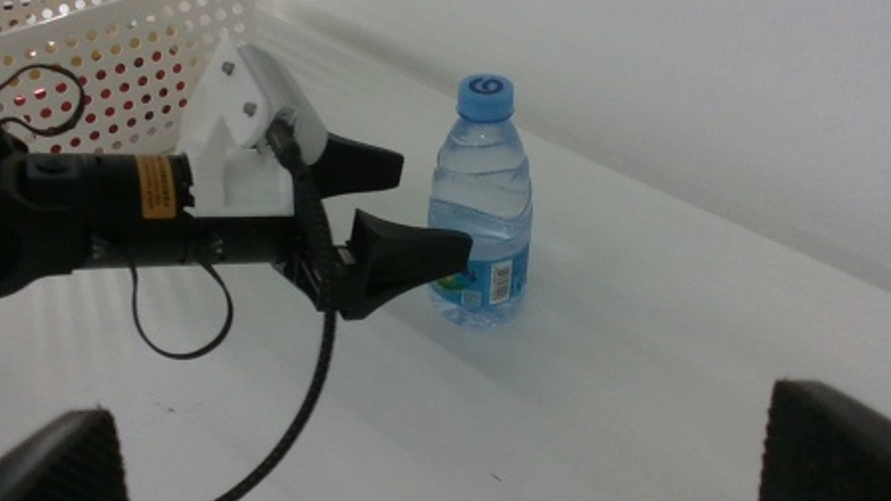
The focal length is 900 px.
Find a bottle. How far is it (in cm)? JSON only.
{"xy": [482, 189], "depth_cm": 52.1}
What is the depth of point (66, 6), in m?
0.826
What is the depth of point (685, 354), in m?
0.584
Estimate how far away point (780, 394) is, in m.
0.113
